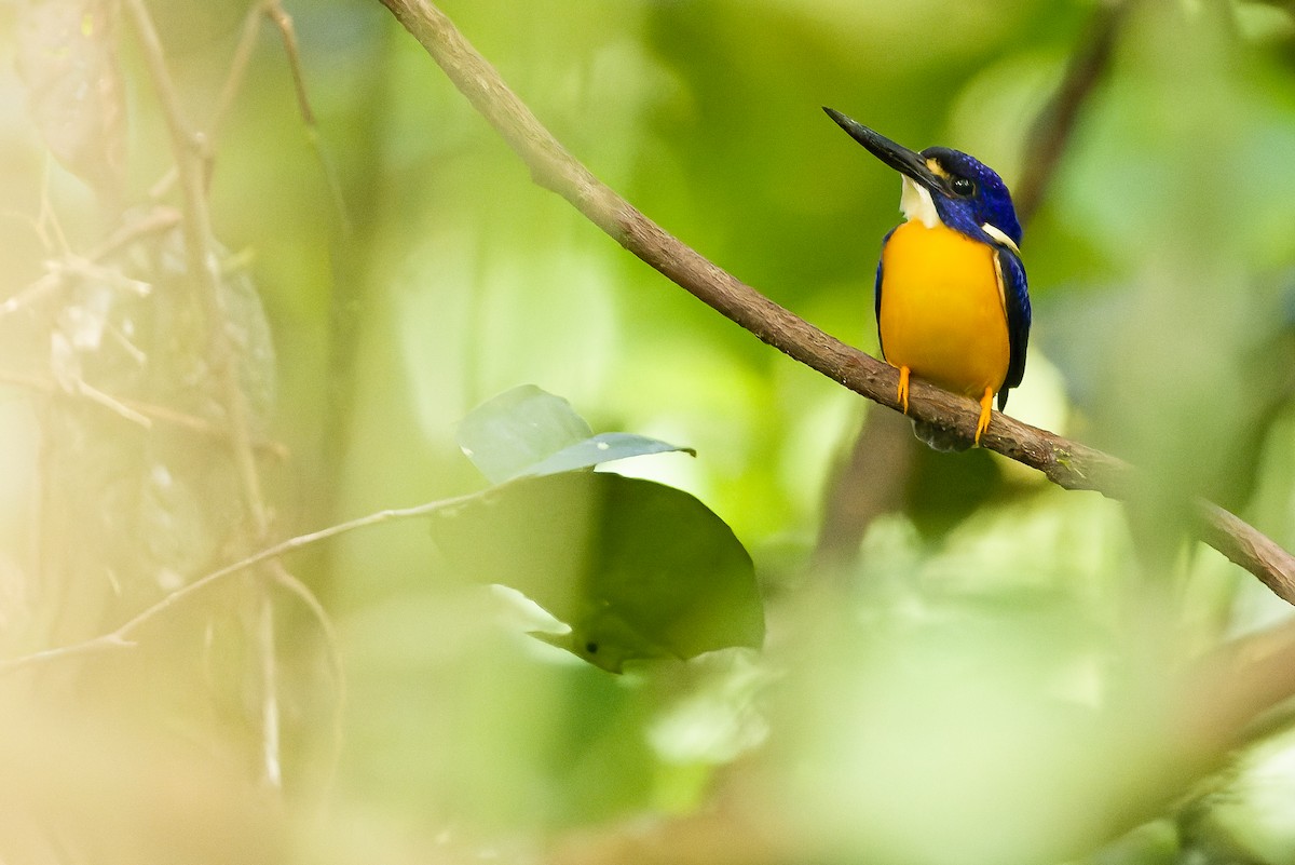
| longest side of the green leaf at pixel column 611, row 565 (millimeters) | 90 |
| the kingfisher bird at pixel column 951, row 279 distance from lens (millimeters) | 591 |
| the kingfisher bird at pixel column 951, row 279 span across (millimeters) | 51 |
| camera-to-green leaf at pixel column 611, row 565 distance (millimeters) | 453 |
| the green leaf at pixel column 611, row 565 - width (millimeters) | 49 |
